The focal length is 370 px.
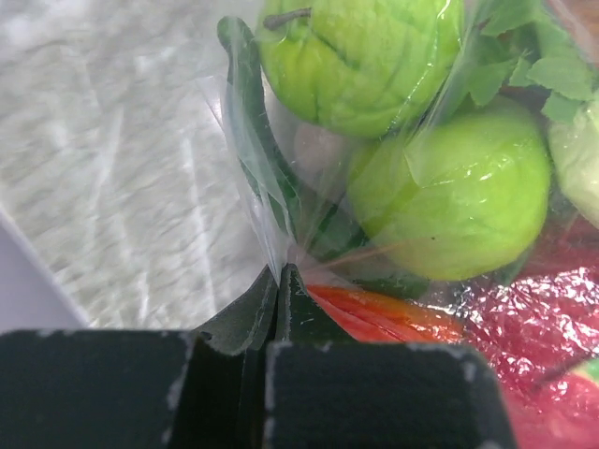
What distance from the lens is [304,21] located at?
11.2cm

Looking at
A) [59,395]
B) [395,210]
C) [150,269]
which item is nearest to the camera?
[59,395]

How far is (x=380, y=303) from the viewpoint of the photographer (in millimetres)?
165

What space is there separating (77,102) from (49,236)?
9.0 cm

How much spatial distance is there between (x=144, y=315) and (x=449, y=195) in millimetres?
212

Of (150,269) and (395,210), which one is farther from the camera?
(150,269)

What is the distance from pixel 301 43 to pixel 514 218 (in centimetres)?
9.5

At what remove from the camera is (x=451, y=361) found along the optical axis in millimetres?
32

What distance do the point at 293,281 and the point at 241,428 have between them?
6.0cm

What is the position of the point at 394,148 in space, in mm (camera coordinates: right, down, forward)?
(35, -29, 133)

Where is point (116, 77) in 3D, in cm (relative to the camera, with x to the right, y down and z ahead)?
(-10.0, -8.2, 19.9)

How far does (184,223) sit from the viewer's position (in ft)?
0.74

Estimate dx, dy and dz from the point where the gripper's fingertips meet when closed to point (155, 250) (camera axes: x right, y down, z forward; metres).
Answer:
(-0.085, -0.003, 0.084)

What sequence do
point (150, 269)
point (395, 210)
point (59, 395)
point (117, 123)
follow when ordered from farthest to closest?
point (150, 269) > point (117, 123) > point (395, 210) > point (59, 395)

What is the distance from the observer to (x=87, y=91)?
203mm

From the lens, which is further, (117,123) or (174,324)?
(174,324)

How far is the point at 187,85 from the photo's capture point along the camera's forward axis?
19.9 centimetres

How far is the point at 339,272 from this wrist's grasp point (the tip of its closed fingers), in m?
0.03

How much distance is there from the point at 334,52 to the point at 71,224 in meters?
0.20

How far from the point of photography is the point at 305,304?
9.9 cm

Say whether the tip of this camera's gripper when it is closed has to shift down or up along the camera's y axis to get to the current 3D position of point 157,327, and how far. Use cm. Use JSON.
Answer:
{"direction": "down", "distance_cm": 5.2}

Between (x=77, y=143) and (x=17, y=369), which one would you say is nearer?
(x=17, y=369)

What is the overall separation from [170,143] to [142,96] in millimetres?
29

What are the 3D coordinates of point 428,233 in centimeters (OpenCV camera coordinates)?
(4.9, 0.2, 13.9)

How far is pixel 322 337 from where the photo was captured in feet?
0.26

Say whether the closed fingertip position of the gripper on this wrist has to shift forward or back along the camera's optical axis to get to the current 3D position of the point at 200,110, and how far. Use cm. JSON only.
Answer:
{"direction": "forward", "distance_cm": 5.3}

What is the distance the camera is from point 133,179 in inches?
8.59
